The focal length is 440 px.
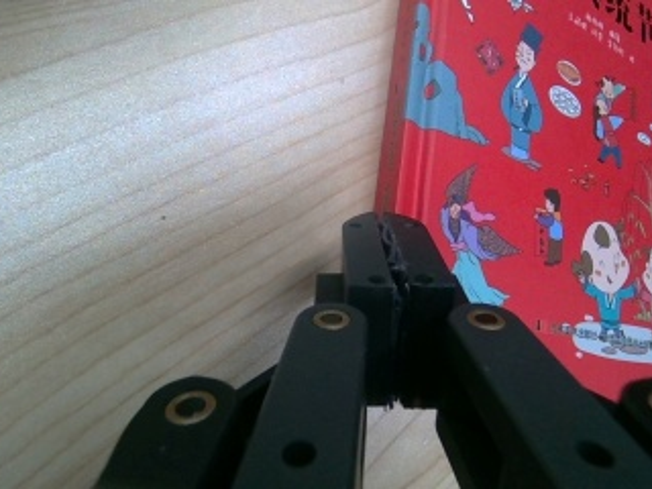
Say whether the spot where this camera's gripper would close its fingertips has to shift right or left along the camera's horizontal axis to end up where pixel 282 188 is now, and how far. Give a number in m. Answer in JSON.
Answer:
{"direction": "left", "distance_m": 0.024}

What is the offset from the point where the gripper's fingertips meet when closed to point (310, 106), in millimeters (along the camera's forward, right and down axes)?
(8, -17, -39)

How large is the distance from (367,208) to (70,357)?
7.9 centimetres

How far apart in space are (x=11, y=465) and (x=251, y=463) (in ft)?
0.215

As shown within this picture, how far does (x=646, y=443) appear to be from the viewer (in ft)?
0.169

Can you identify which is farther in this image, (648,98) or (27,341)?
(648,98)

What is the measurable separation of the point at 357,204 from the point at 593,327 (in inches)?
3.65

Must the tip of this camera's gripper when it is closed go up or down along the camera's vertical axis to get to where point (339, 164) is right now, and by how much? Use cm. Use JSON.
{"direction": "up", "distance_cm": 2.4}

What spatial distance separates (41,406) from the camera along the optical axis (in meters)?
0.086

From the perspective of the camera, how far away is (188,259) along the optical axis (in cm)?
10.1

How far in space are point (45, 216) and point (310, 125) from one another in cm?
6.5

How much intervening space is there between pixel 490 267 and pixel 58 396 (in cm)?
10.4

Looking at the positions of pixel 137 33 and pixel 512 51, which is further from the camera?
pixel 512 51

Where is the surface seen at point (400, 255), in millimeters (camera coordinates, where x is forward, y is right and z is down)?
(81, 14, 2)

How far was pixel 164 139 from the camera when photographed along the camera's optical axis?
101 mm

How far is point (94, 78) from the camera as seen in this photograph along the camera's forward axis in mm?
96

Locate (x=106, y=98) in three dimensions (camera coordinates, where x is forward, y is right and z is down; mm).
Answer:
(96, -47, -32)

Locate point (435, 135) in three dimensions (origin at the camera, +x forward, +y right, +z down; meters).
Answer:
(0.120, 0.030, -0.030)

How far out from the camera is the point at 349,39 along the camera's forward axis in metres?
0.127

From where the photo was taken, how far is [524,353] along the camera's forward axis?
6.1 cm

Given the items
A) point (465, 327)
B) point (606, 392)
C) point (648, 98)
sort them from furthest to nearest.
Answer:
point (648, 98), point (606, 392), point (465, 327)

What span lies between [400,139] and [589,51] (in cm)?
10.0

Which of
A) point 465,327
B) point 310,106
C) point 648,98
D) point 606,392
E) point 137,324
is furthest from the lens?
point 648,98

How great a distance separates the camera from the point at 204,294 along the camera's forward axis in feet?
0.334

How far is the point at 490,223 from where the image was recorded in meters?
0.129

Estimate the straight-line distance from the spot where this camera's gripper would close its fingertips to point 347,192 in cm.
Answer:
2.0
